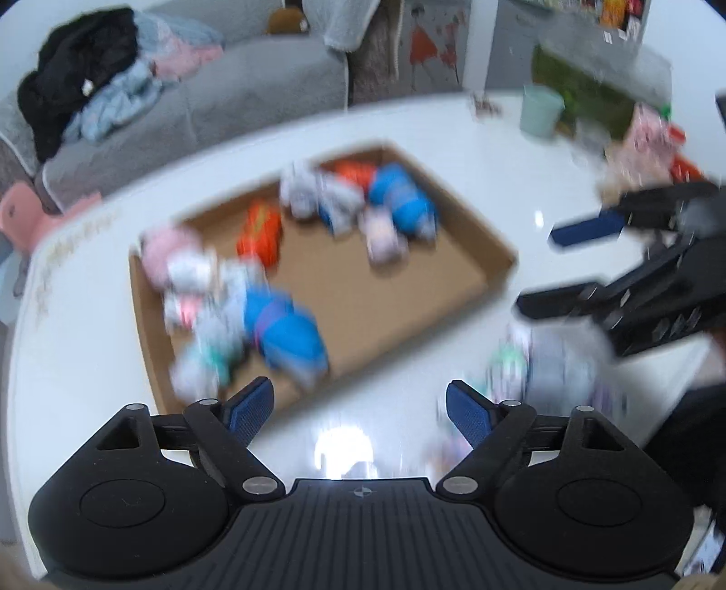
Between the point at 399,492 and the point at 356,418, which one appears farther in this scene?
the point at 356,418

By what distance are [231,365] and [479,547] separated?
0.862ft

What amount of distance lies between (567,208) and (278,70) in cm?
96.0

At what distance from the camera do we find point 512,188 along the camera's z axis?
40.6cm

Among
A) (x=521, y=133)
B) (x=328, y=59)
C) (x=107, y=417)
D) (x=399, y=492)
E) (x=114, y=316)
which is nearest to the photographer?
(x=399, y=492)

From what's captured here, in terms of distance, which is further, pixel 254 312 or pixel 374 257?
pixel 374 257

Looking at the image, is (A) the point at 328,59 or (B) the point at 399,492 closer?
(B) the point at 399,492

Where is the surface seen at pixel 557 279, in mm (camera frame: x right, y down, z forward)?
(208, -30, 325)

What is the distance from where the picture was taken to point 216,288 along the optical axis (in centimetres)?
28.6

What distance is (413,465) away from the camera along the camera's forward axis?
0.774ft

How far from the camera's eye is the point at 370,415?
25.8 cm

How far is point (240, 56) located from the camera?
0.950 m

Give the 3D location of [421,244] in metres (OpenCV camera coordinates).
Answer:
(0.058, -0.066, 0.347)

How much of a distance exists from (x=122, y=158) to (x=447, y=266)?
3.542 ft

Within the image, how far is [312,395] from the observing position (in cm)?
26.7

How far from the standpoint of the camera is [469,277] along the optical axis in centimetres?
32.5

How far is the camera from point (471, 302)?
29.5cm

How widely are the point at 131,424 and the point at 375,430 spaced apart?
201 mm

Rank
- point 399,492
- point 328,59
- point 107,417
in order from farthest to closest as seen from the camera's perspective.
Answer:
point 328,59
point 107,417
point 399,492

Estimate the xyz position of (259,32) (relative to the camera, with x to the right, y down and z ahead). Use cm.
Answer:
(-46.4, -120.1, 105.3)

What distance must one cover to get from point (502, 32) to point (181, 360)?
160.6cm

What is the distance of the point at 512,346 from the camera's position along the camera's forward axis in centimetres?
25.4

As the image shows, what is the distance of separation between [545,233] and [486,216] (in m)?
0.078
